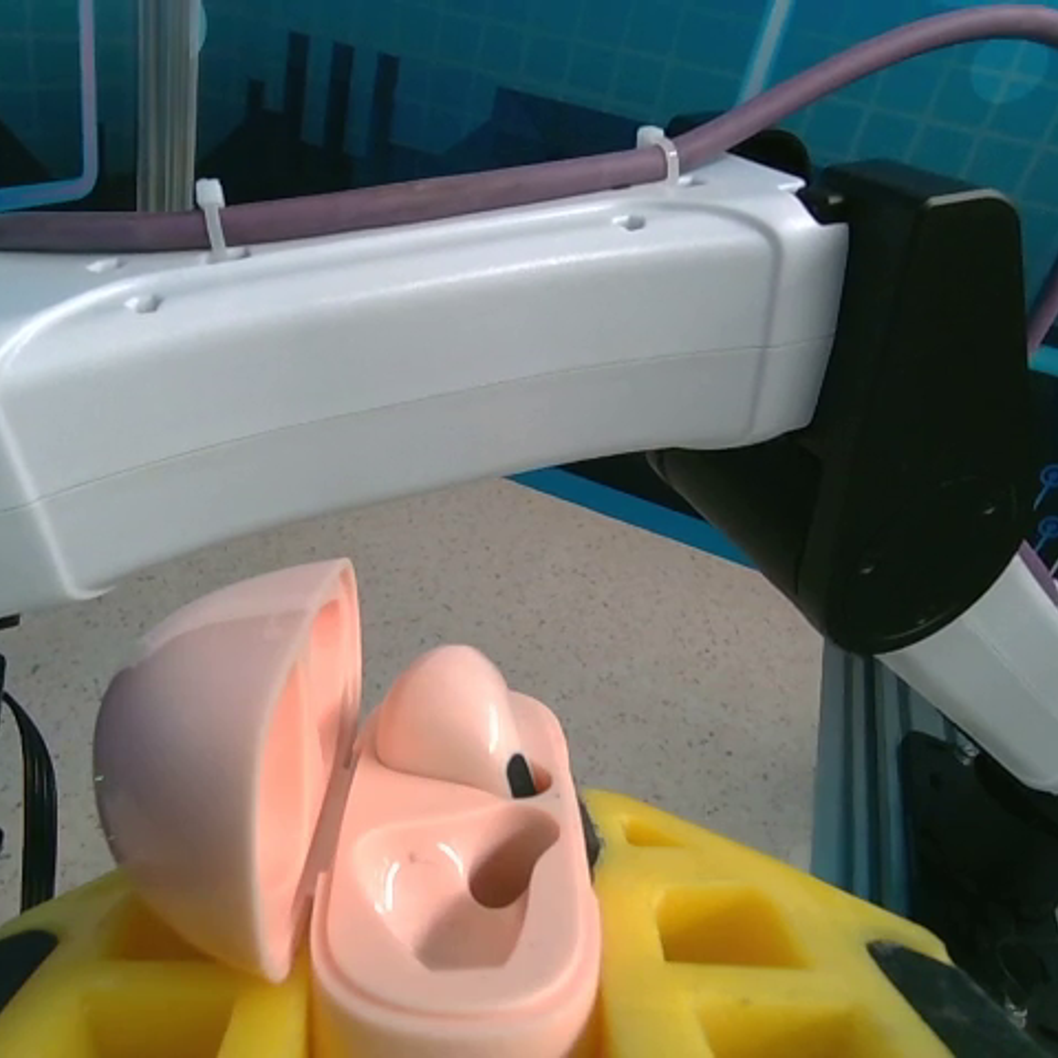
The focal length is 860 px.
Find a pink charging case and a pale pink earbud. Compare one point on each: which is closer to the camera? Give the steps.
Pink charging case: pixel (261, 827), depth ≈ 5.4 cm
Pale pink earbud: pixel (448, 728), depth ≈ 7.7 cm
Depths: 5.4 < 7.7
Closer to the camera: pink charging case
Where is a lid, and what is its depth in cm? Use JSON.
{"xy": [228, 726], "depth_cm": 5.6}
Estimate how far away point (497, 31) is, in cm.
67.2
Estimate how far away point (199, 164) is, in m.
0.819
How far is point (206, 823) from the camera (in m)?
0.054
